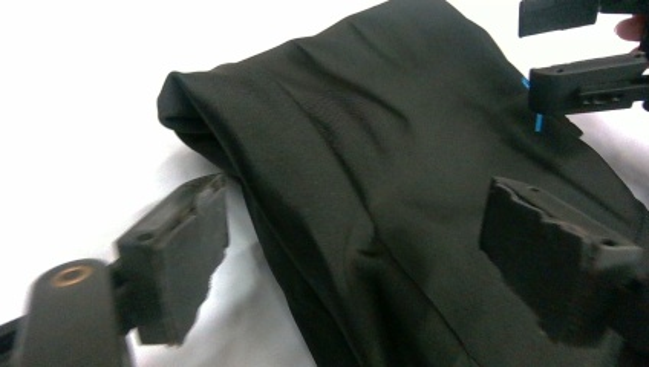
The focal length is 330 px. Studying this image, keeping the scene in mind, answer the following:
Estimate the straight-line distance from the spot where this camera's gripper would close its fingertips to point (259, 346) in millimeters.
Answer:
59

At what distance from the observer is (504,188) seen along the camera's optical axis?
8.7 cm

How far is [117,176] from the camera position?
4.96 inches

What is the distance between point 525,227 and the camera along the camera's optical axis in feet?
0.260

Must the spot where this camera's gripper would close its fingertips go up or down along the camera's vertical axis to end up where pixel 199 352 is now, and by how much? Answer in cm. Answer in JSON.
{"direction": "down", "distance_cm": 4.8}

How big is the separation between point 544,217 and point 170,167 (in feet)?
0.414

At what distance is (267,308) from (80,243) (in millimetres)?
67

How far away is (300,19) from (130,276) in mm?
181

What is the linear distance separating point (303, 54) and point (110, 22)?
0.301ft

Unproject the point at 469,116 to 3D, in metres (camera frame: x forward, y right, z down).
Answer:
(0.182, 0.079, -0.037)

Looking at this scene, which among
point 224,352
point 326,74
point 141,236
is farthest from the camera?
point 326,74

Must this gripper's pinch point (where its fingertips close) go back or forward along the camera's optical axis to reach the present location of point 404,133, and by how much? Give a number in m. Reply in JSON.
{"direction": "forward", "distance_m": 0.052}

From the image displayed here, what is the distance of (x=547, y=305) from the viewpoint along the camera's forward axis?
73 millimetres

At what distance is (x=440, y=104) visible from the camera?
7.04 inches

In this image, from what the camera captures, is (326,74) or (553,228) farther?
(326,74)

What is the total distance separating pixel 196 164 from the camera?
0.421ft

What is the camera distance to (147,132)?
0.138m

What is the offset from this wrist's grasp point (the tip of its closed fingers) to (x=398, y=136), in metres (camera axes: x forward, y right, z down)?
(0.050, 0.027, -0.031)

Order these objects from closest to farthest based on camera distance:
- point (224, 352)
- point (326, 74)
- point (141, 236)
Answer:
1. point (141, 236)
2. point (224, 352)
3. point (326, 74)

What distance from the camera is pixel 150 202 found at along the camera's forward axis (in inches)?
4.94

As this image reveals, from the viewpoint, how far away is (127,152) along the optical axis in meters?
0.131

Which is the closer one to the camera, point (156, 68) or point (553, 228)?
point (553, 228)

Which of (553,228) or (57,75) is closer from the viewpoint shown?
(553,228)

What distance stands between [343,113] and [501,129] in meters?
0.094

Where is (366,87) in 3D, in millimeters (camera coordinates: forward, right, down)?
(167, 21, -48)

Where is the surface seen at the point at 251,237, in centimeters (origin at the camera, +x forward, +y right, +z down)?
(11.8, -2.6, 1.9)

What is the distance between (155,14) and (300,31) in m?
0.077
